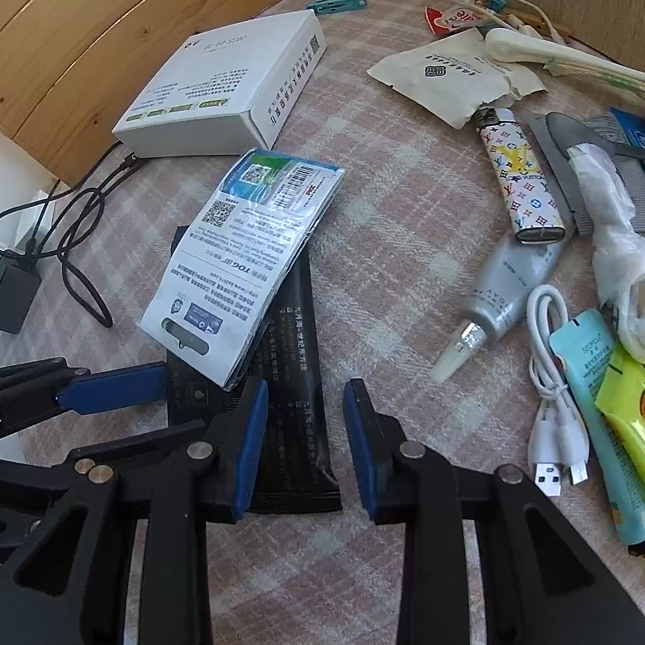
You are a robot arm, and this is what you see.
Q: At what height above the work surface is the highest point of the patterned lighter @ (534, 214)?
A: 2.2 cm
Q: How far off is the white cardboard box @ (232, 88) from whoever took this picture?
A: 15.4 cm
